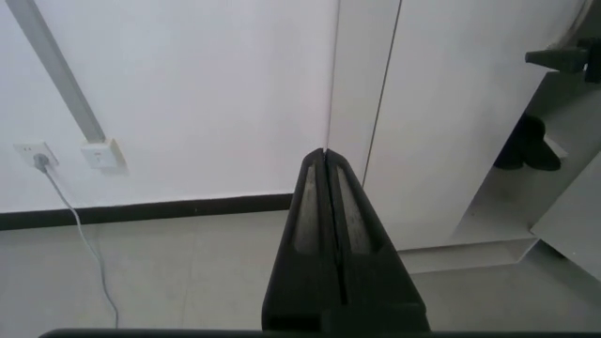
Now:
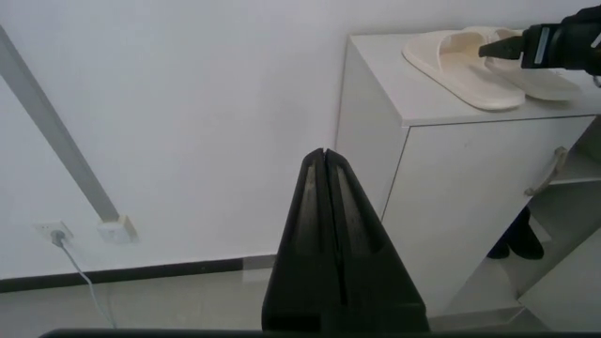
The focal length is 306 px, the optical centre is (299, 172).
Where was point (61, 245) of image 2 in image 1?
[45, 171]
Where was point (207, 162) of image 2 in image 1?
[196, 69]
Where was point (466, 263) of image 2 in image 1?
[475, 157]
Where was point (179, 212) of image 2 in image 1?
[169, 135]
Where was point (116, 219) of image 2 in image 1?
[103, 140]
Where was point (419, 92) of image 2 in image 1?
out of view
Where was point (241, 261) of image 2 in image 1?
[236, 202]
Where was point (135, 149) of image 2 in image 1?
[121, 49]
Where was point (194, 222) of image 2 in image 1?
[186, 149]
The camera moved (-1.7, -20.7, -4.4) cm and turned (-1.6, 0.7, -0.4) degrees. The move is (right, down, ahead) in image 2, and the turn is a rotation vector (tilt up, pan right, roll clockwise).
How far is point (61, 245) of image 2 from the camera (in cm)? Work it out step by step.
Same point in image 1: (45, 171)
Lens distortion: small
With the camera's turn undone = (45, 171) rotated by (1.6, -0.7, 0.4) degrees = (39, 161)
Shift in y = 161 - 245 = -84 px
Pixels from centre = 161 - 172 = -11 px
Depth = (focal length · move down - pixels from centre · move ahead) / shift = (306 · (-20.7) - (-11) · (-4.4)) / (-84) = (-6334.2 - 48.4) / (-84) = -6382.6 / (-84) = 76.0 cm
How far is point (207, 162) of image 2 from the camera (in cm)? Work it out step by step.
Same point in image 1: (196, 69)
Lens distortion: small
With the camera's turn undone = (196, 69) rotated by (1.6, -0.7, 0.4) degrees = (192, 58)
Shift in y = 58 - 162 = -104 px
Pixels from centre = 58 - 172 = -114 px
Depth = (focal length · move down - pixels from centre · move ahead) / shift = (306 · (-20.7) - (-114) · (-4.4)) / (-104) = (-6334.2 - 501.6) / (-104) = -6835.8 / (-104) = 65.7 cm
